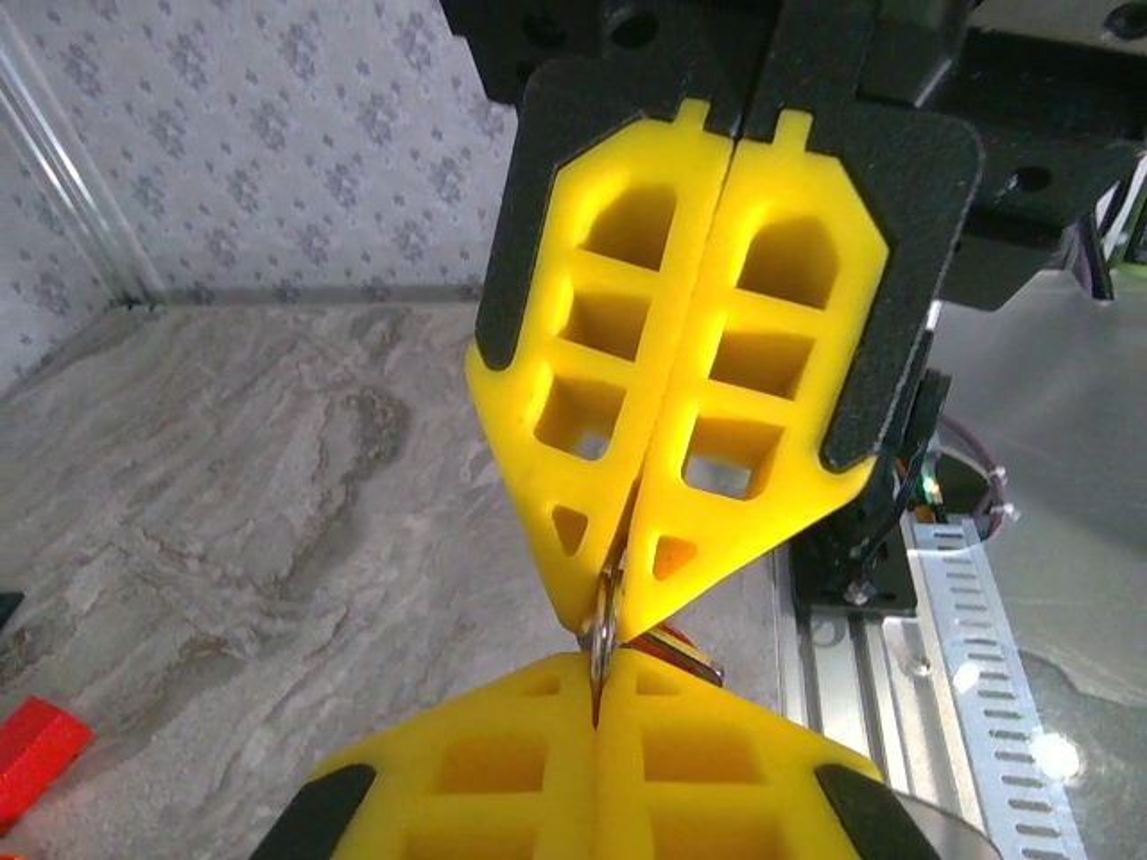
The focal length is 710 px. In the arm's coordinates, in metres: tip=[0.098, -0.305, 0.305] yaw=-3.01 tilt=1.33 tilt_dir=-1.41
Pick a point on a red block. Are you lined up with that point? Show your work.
Red block: pixel (42, 735)
Where the gripper would land if lowered vertically: below the picture
Gap right in the picture: about -0.327 m
Gap up in the picture: about 0.132 m
Picture right, in the arm's axes = (cos(yaw), sin(yaw)) = (cos(-3.01), sin(-3.01)) = (-0.991, -0.131)
Picture up, in the arm's axes = (-sin(yaw), cos(yaw)) = (0.131, -0.991)
Move = gap right * picture right + gap up * picture up = -0.327 * (-0.991, -0.131) + 0.132 * (0.131, -0.991) = (0.341, -0.088) m
Goal = tip + move = (0.098, -0.305) + (0.341, -0.088) = (0.439, -0.393) m
Distance to move = sqrt(0.341^2 + (-0.088)^2) = 0.352 m
Lined up (within 0.02 m)? 0.352 >= 0.02, so no
